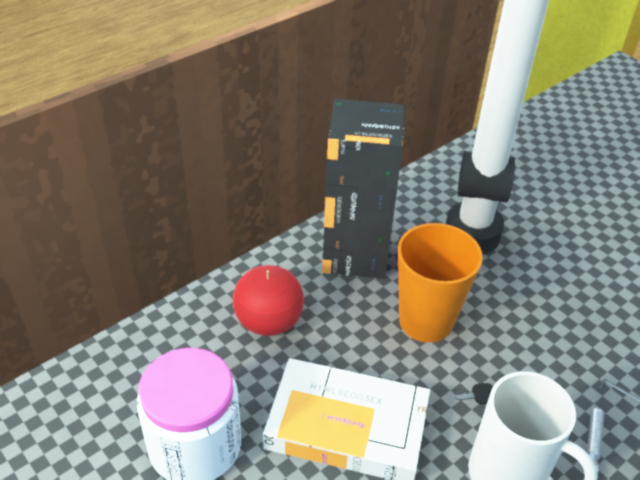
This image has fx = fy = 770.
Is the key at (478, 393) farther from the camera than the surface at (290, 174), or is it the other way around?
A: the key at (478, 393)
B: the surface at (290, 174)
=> B: the surface at (290, 174)
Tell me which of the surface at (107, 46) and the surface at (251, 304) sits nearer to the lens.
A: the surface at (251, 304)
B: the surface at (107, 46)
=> A: the surface at (251, 304)
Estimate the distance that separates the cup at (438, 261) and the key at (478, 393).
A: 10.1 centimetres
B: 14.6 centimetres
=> B: 14.6 centimetres
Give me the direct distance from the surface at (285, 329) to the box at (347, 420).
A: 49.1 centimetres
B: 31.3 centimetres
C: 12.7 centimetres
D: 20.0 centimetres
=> C: 12.7 centimetres
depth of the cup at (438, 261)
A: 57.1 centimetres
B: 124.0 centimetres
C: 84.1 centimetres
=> C: 84.1 centimetres
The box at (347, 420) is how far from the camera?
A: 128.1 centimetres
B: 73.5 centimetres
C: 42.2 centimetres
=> B: 73.5 centimetres
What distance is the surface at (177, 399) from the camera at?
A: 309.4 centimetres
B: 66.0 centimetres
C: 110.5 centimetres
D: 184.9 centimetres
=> B: 66.0 centimetres
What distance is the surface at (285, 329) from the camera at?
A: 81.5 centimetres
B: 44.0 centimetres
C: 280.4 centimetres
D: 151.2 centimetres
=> A: 81.5 centimetres
